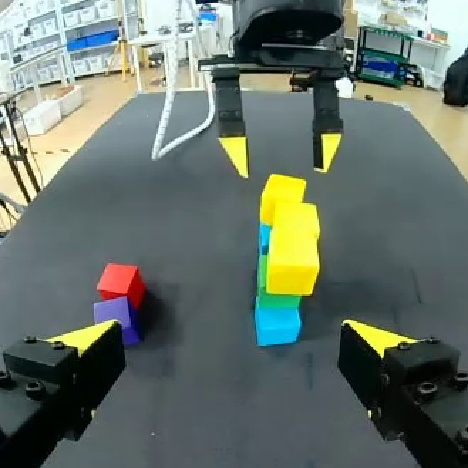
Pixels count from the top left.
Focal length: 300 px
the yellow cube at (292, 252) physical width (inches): 1.2
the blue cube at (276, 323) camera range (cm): 20.9
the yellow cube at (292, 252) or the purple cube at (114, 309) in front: yellow cube
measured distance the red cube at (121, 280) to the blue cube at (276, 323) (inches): 5.2
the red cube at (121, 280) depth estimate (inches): 9.3
